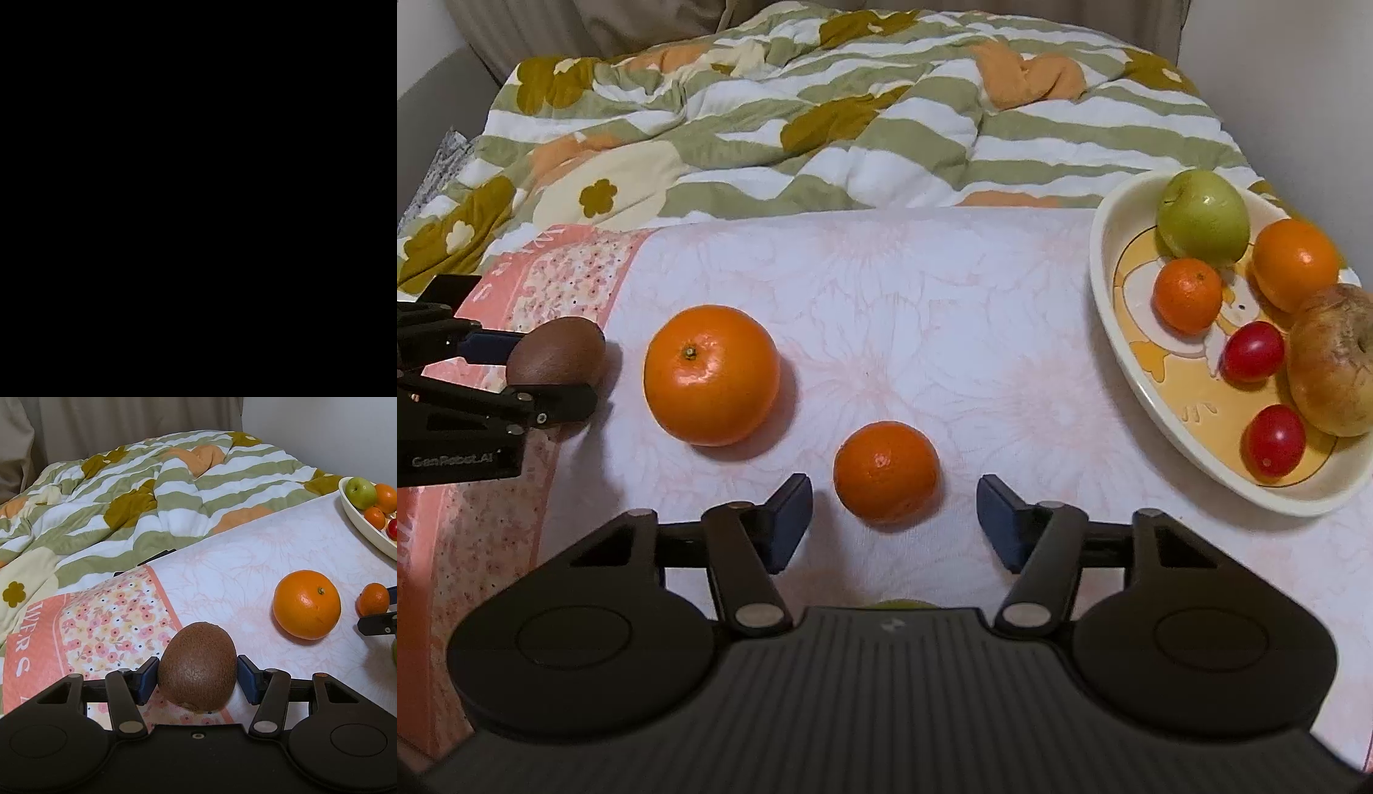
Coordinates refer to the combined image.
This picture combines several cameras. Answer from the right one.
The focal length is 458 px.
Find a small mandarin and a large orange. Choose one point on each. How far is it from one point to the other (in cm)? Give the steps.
Small mandarin: pixel (886, 472), depth: about 14.5 cm
Large orange: pixel (711, 375), depth: about 15.8 cm
Difference in the image plane: about 7.1 cm
Depth difference = 15.8 - 14.5 = 1.3 cm
Total distance = sqrt(difference in the image plane^2 + depth difference^2) = sqrt(7.1^2 + 1.3^2) = 7.2 cm
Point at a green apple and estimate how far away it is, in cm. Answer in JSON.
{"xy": [1202, 214], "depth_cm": 17.7}
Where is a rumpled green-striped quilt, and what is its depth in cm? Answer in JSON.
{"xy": [824, 122], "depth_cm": 57.5}
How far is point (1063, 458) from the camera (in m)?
0.174
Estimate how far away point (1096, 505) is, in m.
0.163
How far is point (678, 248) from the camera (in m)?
0.246
